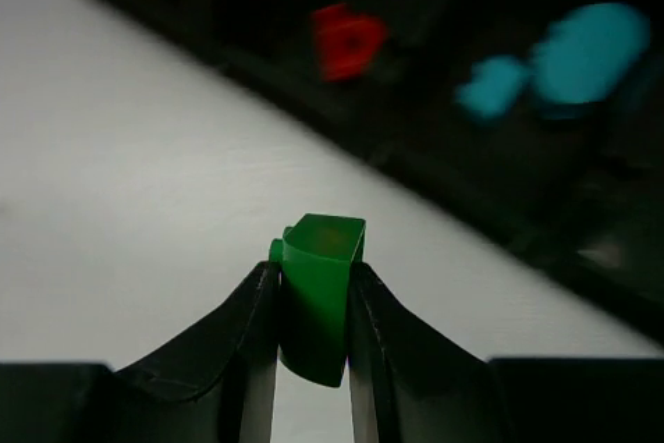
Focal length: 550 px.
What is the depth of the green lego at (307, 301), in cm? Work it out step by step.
True size ≈ 4.2 cm
Opposite edges: (296, 374), (322, 215)
Size in the image = √((322 - 296)² + (374 - 215)²) = 161 px
Distance from the camera = focal length × true size / size in the image = 550 × 4.2 / 161 = 14.3 cm
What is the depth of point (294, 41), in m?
0.376
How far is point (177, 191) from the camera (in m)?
0.382
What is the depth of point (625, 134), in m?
0.251
